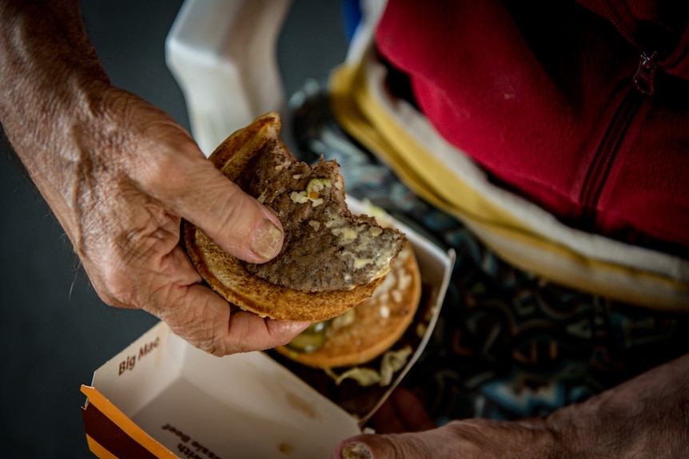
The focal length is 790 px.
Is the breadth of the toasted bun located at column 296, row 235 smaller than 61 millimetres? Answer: no
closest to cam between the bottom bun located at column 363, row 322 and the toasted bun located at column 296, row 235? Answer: the toasted bun
